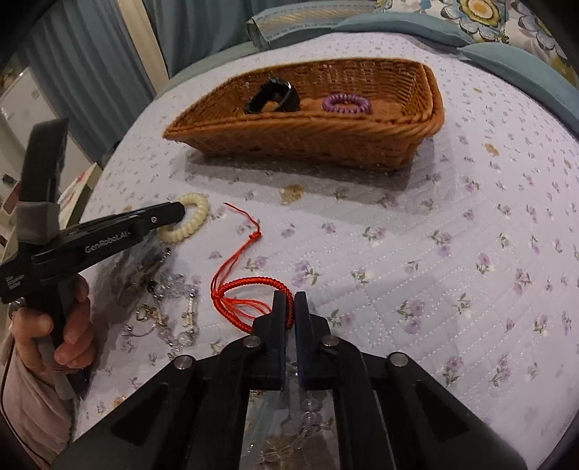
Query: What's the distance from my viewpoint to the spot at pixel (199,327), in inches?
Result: 5.2 in
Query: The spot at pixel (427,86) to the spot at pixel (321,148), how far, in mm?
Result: 110 mm
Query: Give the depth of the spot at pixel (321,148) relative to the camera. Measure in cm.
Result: 16.1 cm
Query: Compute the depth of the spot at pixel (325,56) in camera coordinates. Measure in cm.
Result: 43.6 cm
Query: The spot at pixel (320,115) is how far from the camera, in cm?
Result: 12.5 cm
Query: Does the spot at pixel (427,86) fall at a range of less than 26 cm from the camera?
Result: yes
